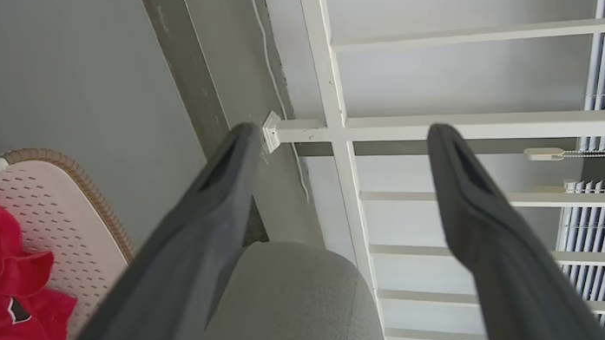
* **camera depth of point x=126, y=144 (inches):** 25.7
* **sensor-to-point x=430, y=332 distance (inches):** 52.3
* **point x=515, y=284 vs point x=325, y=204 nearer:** point x=515, y=284
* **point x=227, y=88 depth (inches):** 31.0
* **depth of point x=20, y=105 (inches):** 19.3
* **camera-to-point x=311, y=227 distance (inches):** 50.0
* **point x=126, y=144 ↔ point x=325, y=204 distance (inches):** 30.6
